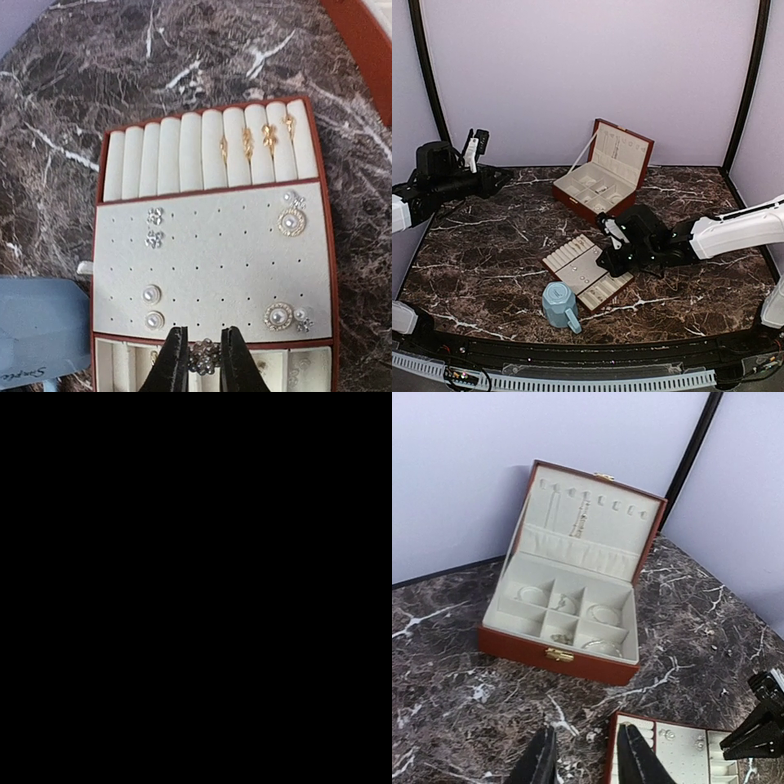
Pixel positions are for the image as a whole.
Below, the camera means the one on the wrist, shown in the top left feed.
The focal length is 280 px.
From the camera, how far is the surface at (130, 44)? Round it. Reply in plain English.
It's 11 inches away.
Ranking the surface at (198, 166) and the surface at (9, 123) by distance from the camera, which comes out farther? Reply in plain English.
It would be the surface at (9, 123).
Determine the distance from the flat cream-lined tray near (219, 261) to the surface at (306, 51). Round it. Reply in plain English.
That's roughly 7 inches.
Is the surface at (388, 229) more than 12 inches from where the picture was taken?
No
